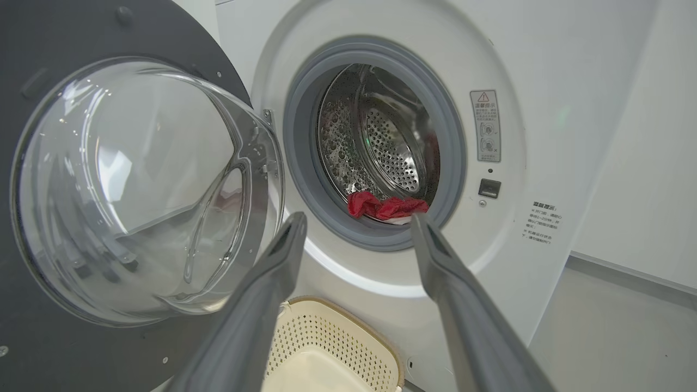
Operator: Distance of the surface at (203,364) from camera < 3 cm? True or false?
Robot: false
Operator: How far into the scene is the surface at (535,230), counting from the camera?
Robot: 28.6 cm
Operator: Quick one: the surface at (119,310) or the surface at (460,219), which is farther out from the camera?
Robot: the surface at (460,219)
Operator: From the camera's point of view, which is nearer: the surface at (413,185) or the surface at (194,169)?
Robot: the surface at (194,169)
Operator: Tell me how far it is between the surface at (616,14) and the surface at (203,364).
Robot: 34.1 cm
